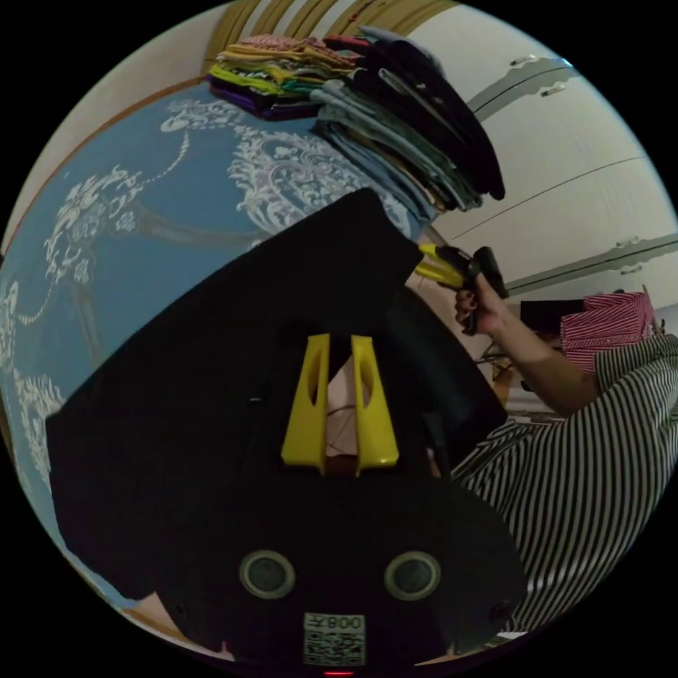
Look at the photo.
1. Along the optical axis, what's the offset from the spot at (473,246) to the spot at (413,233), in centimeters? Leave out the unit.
-86.2
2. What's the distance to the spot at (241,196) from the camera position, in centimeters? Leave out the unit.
28.4
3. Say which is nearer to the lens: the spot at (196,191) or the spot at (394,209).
spot at (196,191)
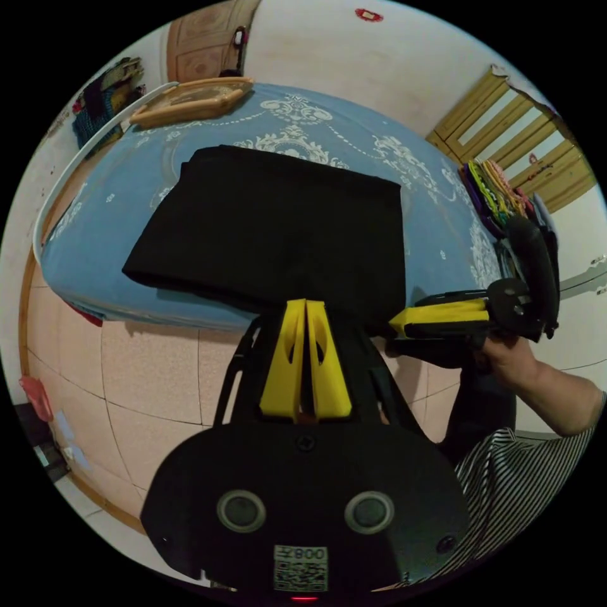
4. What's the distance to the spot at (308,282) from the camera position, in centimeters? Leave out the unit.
22.0
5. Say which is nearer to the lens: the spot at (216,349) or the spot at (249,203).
spot at (249,203)
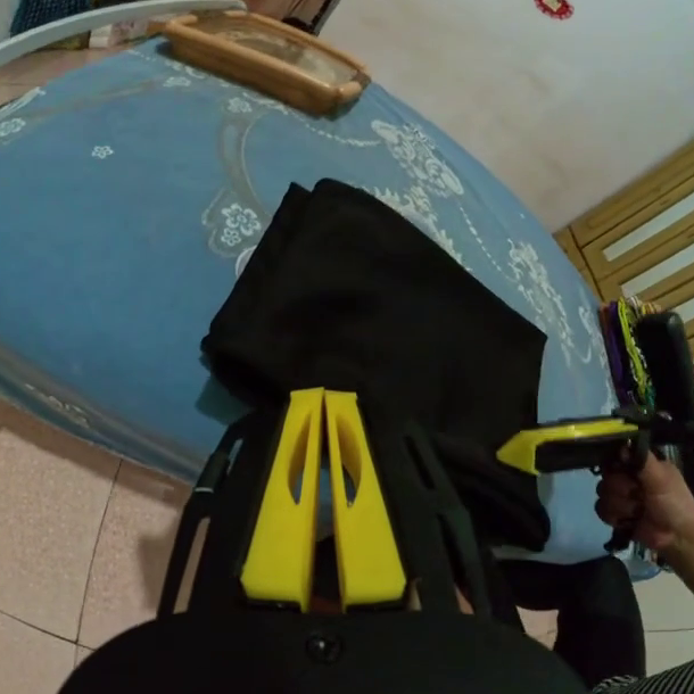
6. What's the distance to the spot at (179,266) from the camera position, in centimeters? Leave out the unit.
25.6
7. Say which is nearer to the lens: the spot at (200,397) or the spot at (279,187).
spot at (200,397)
